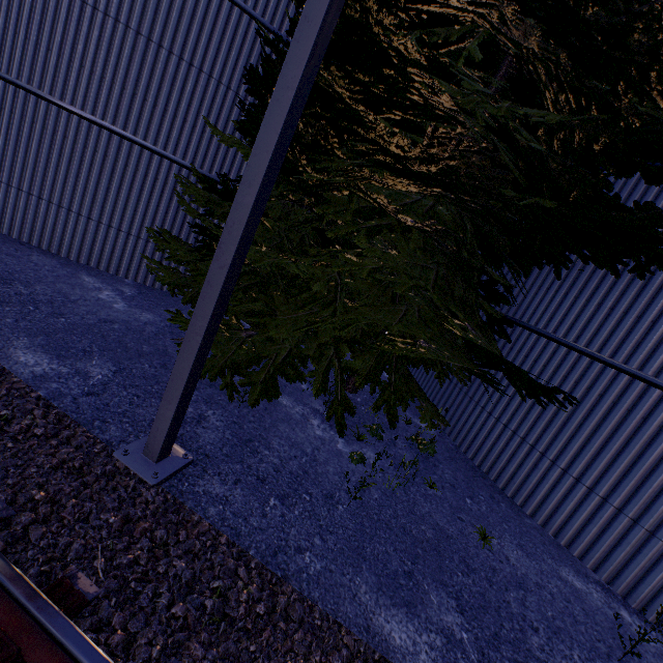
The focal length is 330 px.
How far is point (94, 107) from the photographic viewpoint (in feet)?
20.8

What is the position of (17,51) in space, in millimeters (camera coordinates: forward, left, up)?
(5961, 5654, 5039)

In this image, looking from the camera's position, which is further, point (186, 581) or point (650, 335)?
point (650, 335)

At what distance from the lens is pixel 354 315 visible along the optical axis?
4.46m

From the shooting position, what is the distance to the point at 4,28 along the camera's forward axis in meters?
5.88

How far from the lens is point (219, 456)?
3.68m

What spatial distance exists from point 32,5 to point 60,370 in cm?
678

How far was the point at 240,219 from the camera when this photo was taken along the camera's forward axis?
2.59m

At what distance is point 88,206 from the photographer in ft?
22.4

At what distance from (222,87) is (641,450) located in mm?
9568

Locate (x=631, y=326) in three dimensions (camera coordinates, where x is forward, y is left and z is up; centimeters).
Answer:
(504, -456, 7)

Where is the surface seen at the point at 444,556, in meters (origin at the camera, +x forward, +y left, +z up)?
(3.78, -1.29, -2.57)

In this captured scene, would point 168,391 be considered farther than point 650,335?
No

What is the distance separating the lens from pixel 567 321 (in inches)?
228

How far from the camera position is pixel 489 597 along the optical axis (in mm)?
3518

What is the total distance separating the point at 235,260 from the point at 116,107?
20.4 ft

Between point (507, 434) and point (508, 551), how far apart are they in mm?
2221

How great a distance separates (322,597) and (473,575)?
79.0 inches

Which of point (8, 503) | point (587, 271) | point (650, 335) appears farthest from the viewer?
point (587, 271)

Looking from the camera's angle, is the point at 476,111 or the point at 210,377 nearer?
the point at 210,377

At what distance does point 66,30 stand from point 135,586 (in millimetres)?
8728

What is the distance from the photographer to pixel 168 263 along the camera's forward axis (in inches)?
301

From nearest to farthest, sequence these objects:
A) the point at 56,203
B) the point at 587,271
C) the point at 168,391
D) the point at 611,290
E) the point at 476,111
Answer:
the point at 168,391 < the point at 476,111 < the point at 611,290 < the point at 587,271 < the point at 56,203
